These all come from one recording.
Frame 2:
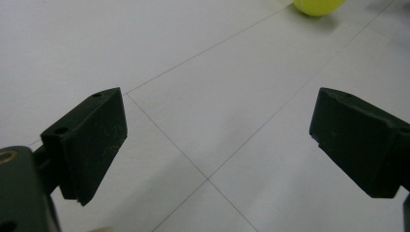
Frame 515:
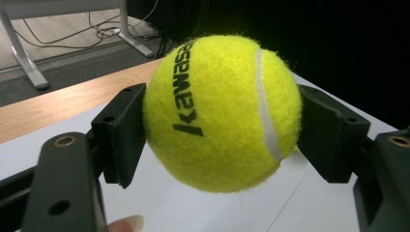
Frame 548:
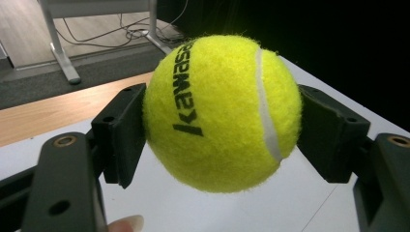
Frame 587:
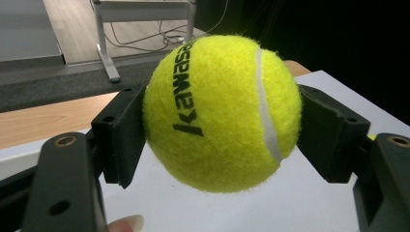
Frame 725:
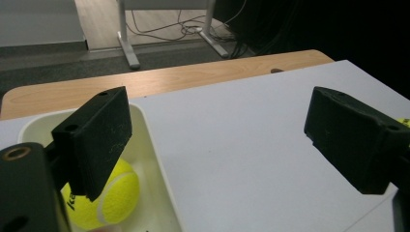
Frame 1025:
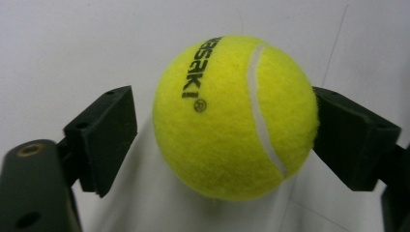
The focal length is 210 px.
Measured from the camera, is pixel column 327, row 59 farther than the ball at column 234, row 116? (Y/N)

Y.

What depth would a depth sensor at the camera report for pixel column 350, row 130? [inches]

2.9

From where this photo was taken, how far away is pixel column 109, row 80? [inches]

4.9

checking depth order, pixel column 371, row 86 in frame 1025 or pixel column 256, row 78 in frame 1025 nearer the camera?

pixel column 256, row 78 in frame 1025

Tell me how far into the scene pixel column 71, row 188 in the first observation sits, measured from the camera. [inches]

2.6

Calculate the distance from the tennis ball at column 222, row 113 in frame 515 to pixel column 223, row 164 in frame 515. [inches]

0.8

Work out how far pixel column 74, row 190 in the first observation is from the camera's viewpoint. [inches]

2.6

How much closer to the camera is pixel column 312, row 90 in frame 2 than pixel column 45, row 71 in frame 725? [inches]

45.0

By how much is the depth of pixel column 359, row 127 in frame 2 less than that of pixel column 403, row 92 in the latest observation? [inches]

3.5

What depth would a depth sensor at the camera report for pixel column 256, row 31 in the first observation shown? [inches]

9.4

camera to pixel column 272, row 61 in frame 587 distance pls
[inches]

3.2

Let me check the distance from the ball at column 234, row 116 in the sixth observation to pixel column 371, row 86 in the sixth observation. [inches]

6.0

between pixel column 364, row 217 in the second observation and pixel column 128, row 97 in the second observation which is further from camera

pixel column 128, row 97 in the second observation

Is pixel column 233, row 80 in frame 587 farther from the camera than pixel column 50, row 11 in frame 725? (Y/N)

N.

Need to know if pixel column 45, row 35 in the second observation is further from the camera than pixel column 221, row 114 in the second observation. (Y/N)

Y.

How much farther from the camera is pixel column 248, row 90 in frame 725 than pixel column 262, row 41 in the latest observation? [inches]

13.7

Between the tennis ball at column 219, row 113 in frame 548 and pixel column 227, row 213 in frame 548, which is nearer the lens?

tennis ball at column 219, row 113 in frame 548

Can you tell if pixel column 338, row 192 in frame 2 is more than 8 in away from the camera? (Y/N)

N.

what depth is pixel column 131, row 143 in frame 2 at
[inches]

5.4

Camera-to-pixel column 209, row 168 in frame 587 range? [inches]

3.1

